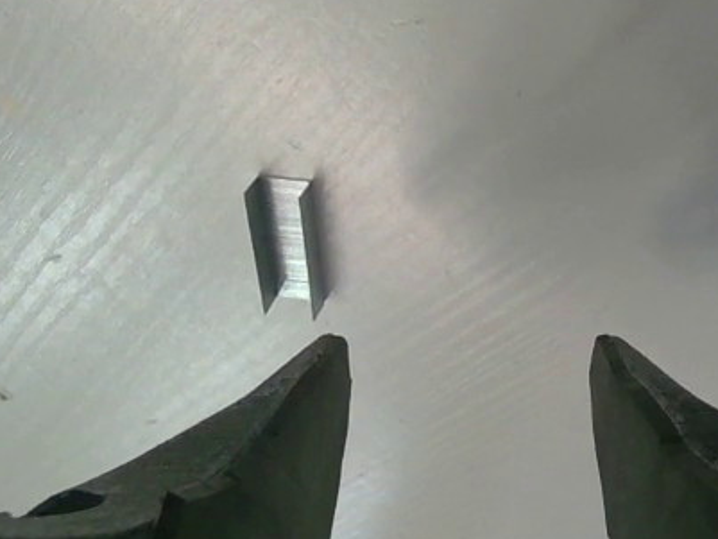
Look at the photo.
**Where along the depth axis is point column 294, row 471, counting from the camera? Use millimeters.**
105 mm

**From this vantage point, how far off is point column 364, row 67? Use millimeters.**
153 mm

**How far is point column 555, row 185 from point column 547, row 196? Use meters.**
0.003 m

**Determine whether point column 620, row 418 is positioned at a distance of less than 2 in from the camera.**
nope

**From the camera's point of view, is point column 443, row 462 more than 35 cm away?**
nope

